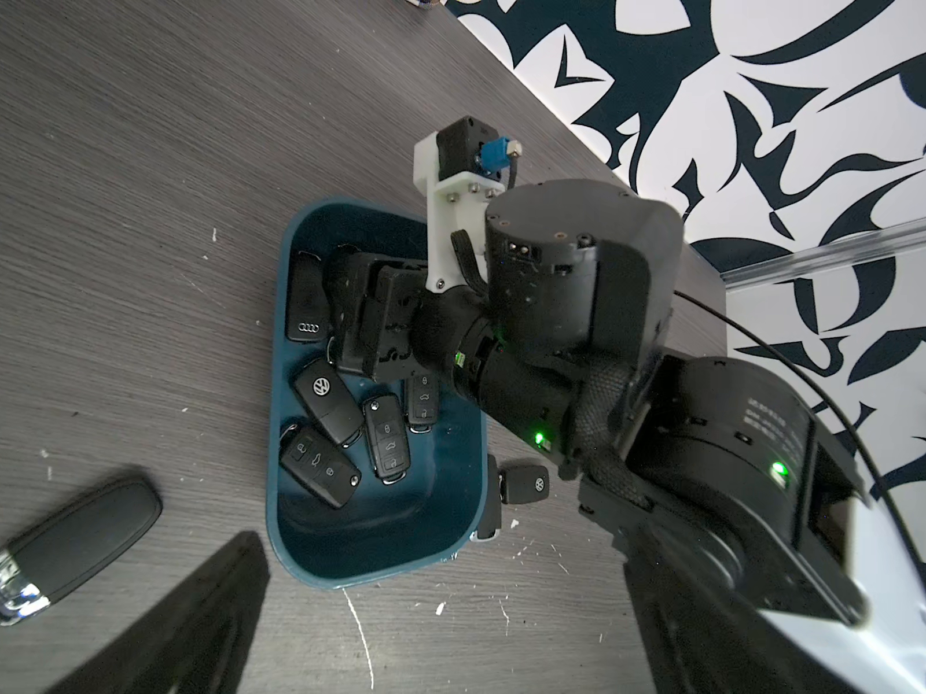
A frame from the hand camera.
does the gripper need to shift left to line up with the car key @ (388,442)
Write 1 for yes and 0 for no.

1

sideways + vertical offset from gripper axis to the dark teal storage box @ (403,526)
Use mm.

Left: 30 mm, down: 185 mm.

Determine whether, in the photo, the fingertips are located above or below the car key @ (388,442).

Below.

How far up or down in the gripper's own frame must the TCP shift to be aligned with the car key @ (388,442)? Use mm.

Down: 130 mm.

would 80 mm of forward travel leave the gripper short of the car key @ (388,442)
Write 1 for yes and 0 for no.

1

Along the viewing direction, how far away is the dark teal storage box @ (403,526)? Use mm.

About 317 mm.

